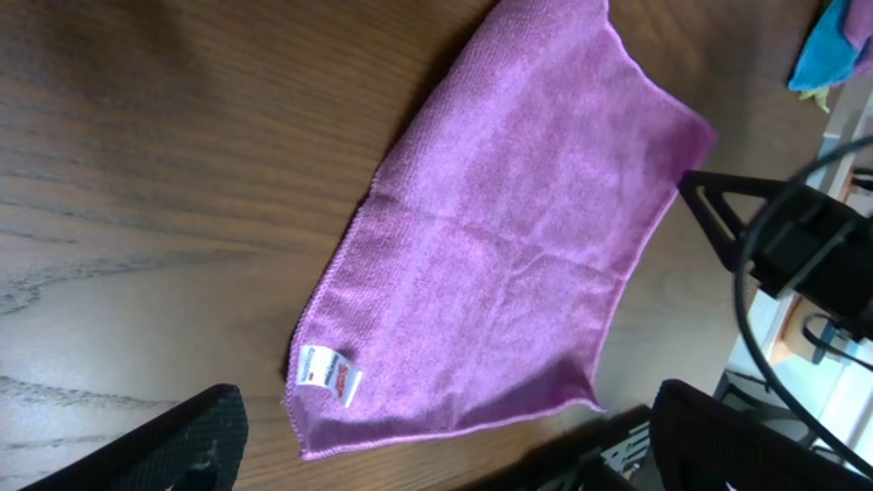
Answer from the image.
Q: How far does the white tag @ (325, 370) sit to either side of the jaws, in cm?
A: left by 6.0 centimeters
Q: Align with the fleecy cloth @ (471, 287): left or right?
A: right
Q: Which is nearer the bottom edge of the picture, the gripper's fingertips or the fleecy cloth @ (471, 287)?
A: the gripper's fingertips
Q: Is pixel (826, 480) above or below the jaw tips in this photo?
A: below
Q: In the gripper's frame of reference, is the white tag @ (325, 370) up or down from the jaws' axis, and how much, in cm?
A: down by 8.8 centimeters
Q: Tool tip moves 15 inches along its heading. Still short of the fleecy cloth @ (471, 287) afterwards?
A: no
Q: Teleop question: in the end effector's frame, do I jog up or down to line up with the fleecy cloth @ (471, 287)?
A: down
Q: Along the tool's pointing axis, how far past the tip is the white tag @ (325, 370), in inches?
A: about 4.3 inches
